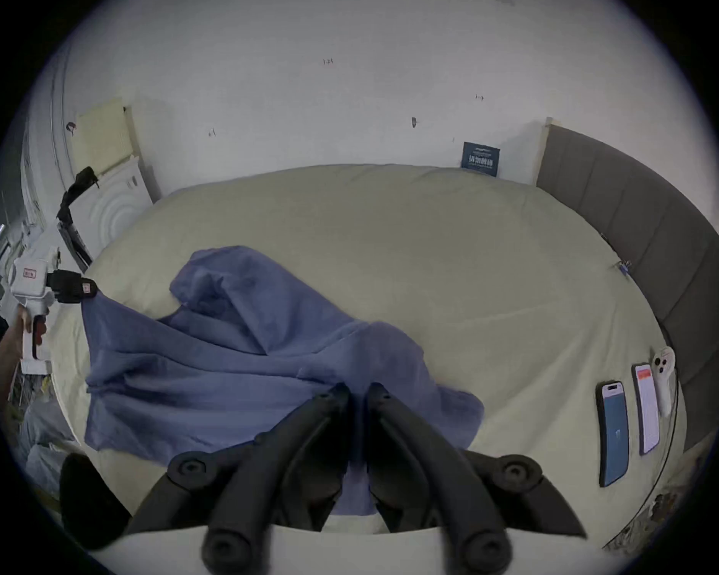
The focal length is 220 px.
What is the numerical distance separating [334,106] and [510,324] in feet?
3.133

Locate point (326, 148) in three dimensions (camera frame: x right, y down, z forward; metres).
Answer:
(-0.144, -0.609, 0.821)

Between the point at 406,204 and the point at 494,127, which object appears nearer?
the point at 406,204

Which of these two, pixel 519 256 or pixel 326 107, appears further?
pixel 326 107

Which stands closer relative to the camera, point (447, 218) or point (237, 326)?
point (237, 326)

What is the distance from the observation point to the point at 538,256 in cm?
32.5

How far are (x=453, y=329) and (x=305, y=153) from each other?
954mm

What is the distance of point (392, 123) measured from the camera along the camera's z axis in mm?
721

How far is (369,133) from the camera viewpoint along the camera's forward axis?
761 millimetres

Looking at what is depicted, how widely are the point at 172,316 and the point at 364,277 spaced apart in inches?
12.15

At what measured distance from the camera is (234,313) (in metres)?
0.250

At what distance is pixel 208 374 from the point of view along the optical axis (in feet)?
0.615

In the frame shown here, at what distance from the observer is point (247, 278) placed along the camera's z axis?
0.275 meters

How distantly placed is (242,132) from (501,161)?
1208 mm

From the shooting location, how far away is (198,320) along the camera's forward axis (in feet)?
0.802

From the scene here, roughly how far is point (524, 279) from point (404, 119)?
79.1 centimetres

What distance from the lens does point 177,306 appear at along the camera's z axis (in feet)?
0.927

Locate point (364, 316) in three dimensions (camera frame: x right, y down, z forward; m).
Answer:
(0.007, 0.036, 0.263)

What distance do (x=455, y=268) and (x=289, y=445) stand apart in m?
0.322

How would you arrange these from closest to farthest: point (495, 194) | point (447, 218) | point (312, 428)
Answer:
point (312, 428), point (447, 218), point (495, 194)

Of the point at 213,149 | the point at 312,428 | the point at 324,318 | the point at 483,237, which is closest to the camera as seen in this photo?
the point at 312,428

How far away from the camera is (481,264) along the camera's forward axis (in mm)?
318

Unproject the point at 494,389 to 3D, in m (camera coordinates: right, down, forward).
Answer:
(0.143, 0.108, 0.186)
